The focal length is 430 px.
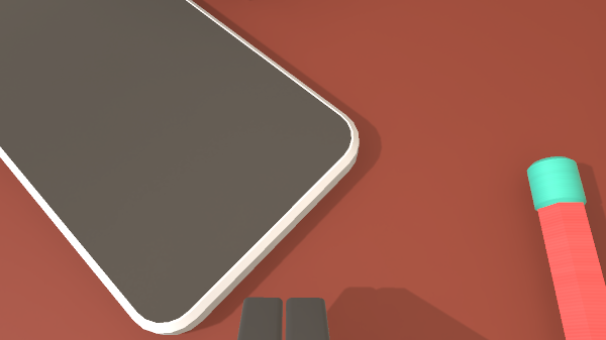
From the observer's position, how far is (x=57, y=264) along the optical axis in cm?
10.8

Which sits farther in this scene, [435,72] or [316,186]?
[435,72]

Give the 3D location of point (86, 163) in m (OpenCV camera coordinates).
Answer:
(-0.056, -0.002, 0.110)

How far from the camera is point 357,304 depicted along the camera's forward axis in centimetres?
9.9

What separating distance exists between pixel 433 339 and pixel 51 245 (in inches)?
3.79

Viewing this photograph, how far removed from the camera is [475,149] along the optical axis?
4.48 inches

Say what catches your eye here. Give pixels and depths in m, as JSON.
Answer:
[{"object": "phone", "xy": [153, 139], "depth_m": 0.112}]

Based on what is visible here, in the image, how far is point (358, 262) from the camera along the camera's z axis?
0.103 meters

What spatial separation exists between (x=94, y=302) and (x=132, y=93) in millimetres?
55

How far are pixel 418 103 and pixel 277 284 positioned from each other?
0.205ft

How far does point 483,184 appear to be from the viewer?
0.359ft

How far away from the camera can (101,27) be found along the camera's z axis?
0.130 meters

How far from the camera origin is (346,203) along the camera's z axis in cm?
11.0

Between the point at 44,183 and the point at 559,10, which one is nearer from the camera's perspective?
the point at 44,183

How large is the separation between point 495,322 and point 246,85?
84 mm

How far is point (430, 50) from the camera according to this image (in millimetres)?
128

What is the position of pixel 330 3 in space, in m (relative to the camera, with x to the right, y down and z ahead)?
(0.009, -0.054, 0.139)
